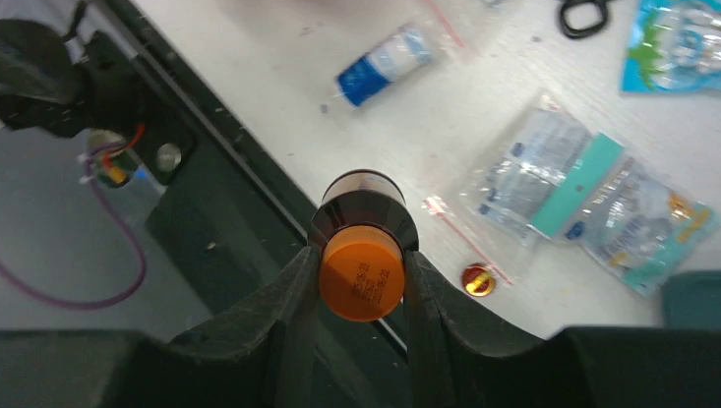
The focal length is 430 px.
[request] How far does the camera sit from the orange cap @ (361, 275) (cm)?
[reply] approximately 13.5 centimetres
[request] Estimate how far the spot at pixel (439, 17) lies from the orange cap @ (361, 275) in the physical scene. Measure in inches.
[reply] approximately 10.8 inches
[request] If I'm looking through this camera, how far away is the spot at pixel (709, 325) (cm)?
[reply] approximately 27.3 centimetres
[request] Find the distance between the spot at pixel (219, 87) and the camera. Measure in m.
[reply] approximately 0.437 metres
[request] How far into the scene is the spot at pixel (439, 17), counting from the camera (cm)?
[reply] approximately 33.8 centimetres
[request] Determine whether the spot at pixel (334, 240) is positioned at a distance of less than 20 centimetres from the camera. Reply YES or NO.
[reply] YES
